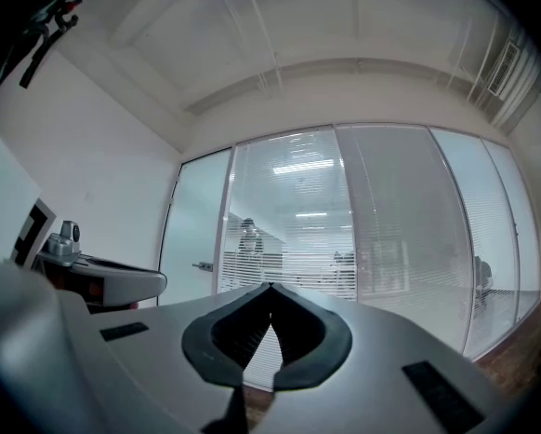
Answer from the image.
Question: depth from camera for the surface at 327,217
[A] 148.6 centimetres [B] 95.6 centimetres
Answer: B

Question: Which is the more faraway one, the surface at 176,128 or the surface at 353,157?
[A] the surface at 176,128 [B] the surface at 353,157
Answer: A

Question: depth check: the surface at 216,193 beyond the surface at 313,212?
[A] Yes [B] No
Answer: A

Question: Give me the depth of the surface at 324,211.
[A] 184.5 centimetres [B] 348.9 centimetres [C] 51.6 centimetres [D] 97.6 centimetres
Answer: D

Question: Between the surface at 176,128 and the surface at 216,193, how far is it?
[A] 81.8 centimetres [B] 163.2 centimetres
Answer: B

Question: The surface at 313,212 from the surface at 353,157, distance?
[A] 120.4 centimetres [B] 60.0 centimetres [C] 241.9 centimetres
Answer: B

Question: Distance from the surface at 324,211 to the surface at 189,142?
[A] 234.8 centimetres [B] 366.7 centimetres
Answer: A

